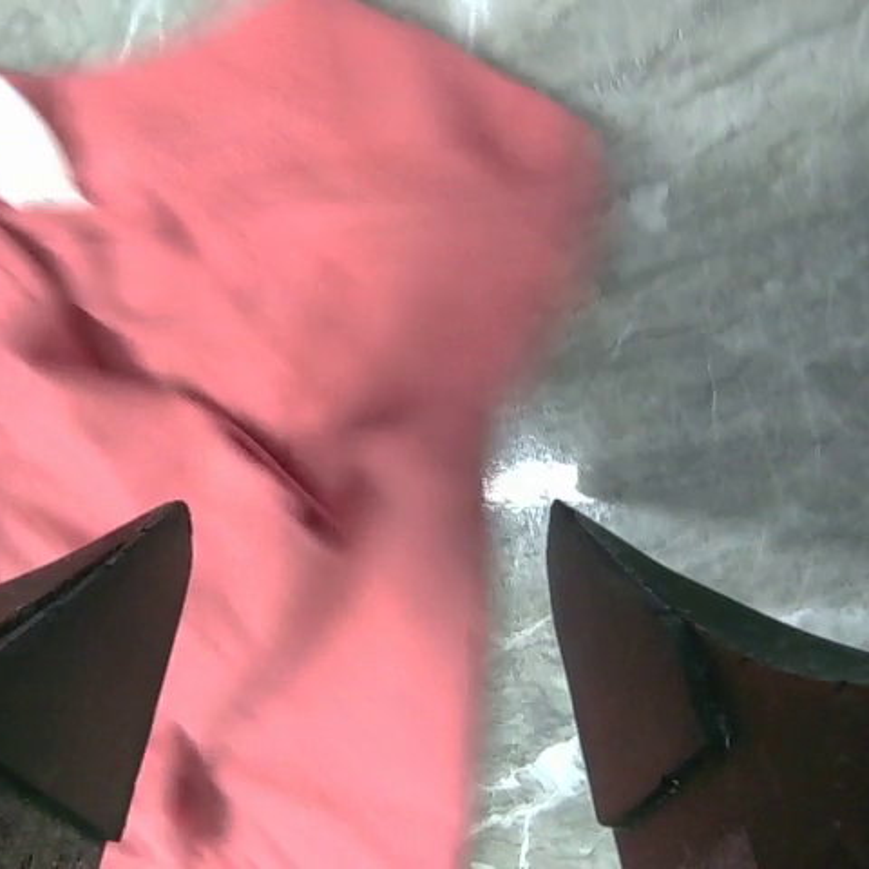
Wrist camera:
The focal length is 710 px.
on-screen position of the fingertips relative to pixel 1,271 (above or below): below
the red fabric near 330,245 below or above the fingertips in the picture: above
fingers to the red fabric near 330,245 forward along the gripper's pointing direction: 0.053 metres
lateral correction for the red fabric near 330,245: left: 0.009 metres
